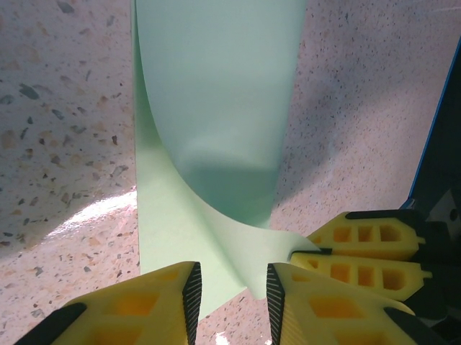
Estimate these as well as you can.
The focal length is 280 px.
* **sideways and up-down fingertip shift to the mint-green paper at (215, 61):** Left by 0.009 metres and up by 0.060 metres.
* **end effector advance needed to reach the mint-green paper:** 0.064 metres.
